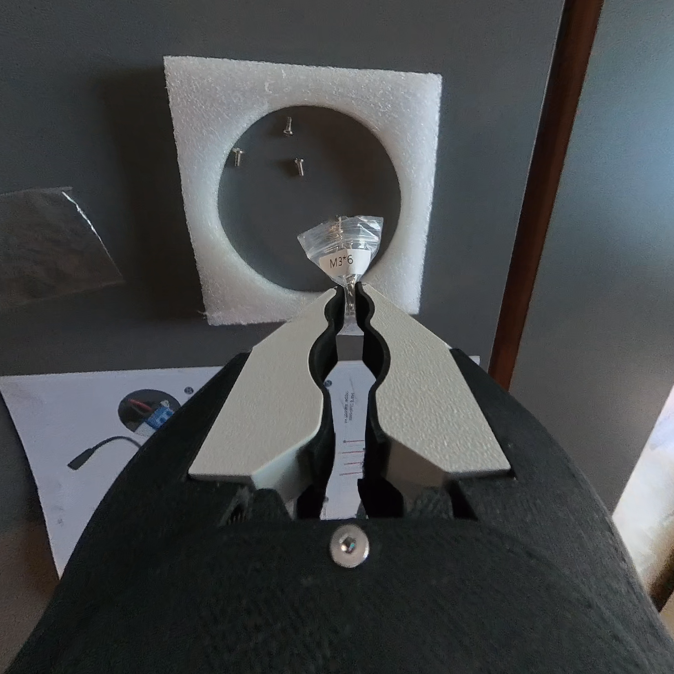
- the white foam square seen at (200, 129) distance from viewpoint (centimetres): 13.8
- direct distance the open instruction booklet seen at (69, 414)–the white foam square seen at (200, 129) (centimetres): 17.7
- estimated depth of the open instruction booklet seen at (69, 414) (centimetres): 20.4
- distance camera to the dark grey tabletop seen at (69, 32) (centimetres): 12.9
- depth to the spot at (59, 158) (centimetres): 14.7
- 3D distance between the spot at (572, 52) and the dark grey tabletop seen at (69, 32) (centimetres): 23.2
